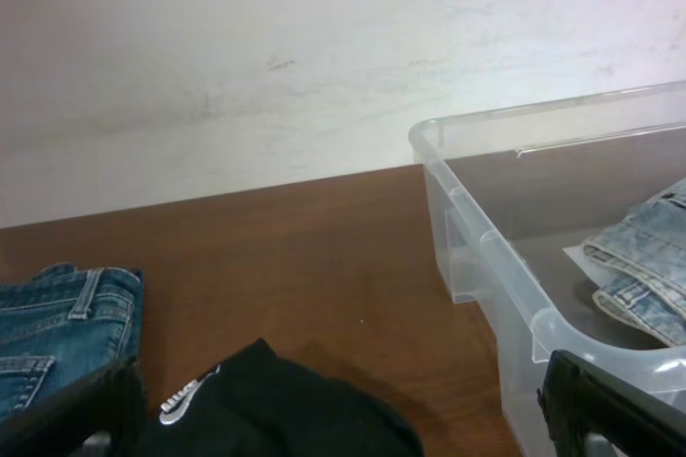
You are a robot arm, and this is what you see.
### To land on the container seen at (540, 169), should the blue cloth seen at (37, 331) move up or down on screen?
up

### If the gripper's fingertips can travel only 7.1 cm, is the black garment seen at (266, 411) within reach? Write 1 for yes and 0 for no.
0

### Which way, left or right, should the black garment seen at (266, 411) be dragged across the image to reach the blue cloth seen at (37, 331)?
left

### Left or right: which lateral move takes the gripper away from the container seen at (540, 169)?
left

